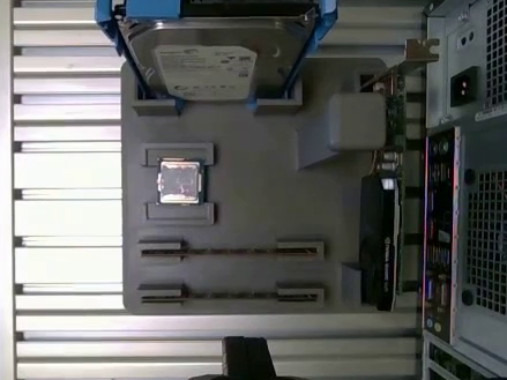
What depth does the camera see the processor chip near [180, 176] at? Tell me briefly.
Looks like 35.8 cm.
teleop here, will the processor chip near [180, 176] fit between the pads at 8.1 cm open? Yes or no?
Yes.
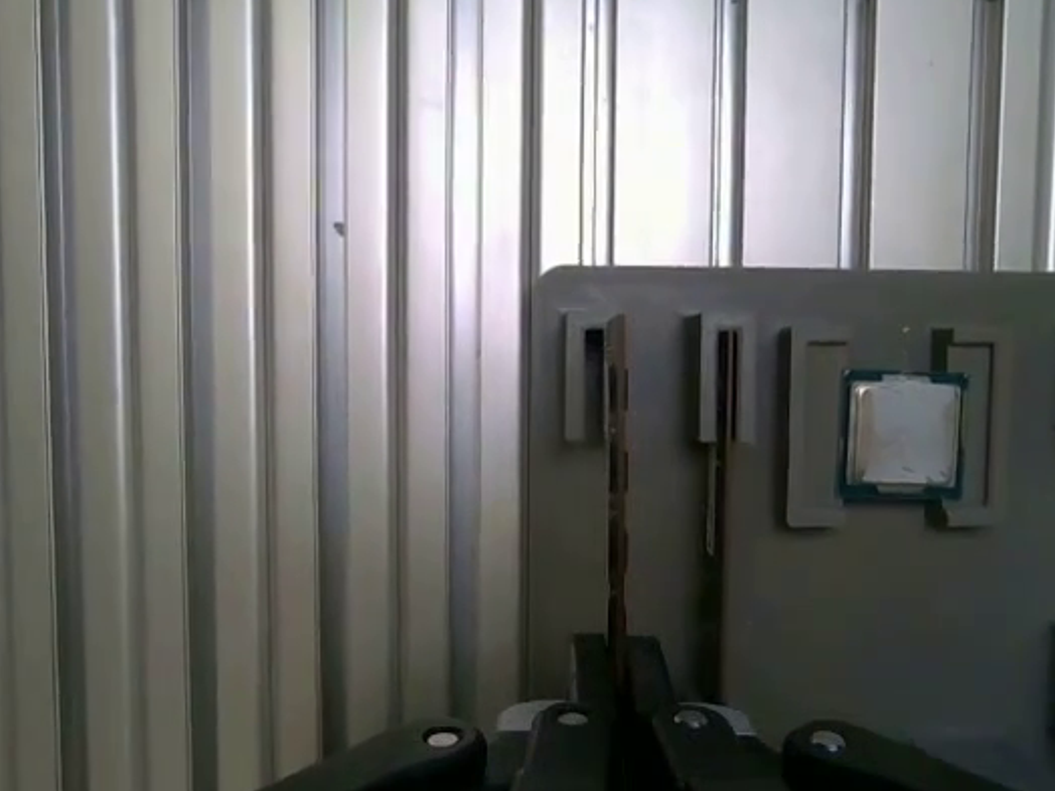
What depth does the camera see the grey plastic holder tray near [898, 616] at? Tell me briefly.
Looks like 23.9 cm.
